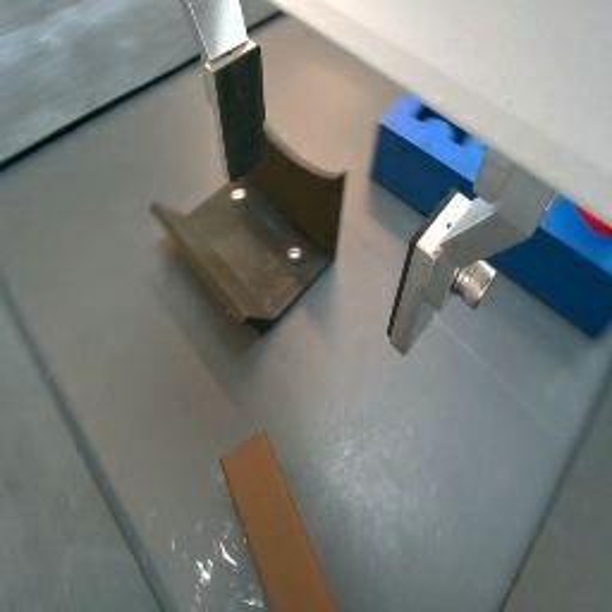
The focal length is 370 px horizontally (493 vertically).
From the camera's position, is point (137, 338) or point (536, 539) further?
point (137, 338)

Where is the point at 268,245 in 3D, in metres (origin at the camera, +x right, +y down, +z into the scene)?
(-0.027, -0.040, 0.331)

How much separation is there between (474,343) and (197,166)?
292 mm

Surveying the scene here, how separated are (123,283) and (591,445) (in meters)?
0.37

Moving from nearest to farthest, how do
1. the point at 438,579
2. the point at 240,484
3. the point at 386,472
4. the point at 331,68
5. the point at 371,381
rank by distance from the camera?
the point at 240,484
the point at 438,579
the point at 386,472
the point at 371,381
the point at 331,68

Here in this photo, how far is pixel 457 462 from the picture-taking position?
0.849 ft

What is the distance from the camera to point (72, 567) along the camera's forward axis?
0.20 metres

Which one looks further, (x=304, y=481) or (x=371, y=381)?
(x=371, y=381)

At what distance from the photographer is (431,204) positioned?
1.142 ft

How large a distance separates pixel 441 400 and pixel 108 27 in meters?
0.45

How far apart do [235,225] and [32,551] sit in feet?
0.74

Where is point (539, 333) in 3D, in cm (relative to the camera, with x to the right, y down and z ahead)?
(19.9, 1.7, 30.7)

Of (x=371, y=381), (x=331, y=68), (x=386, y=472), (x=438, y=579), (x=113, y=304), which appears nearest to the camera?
(x=438, y=579)

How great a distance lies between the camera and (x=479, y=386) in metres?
0.28

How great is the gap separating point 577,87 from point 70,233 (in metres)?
0.38

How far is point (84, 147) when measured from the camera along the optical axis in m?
0.39

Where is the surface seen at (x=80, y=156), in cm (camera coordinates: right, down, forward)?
(-22.8, -11.7, 38.5)

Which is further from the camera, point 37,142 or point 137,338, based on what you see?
point 37,142

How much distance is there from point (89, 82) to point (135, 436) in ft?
1.03

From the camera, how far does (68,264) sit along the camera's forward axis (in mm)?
325

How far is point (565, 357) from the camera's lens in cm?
29.7

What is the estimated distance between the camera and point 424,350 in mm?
297

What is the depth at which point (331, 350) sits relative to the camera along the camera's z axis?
0.968ft
